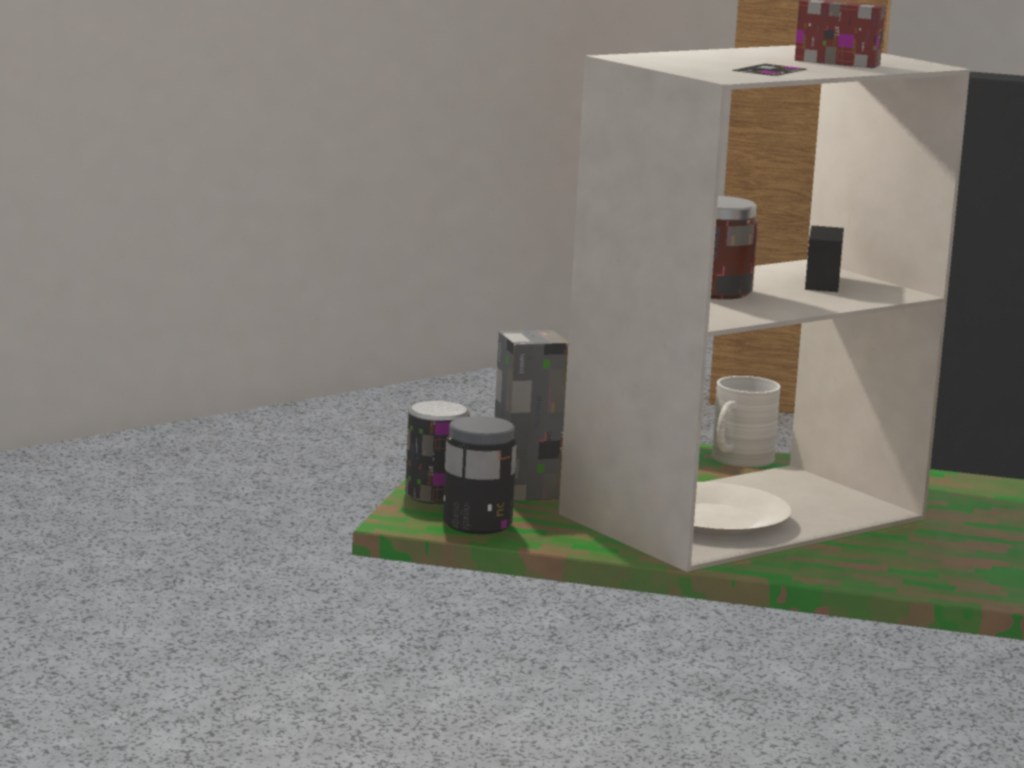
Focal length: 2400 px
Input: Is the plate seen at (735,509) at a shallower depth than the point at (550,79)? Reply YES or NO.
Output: YES.
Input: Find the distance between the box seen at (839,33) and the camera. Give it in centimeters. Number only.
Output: 274
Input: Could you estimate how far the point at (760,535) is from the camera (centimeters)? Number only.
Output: 280
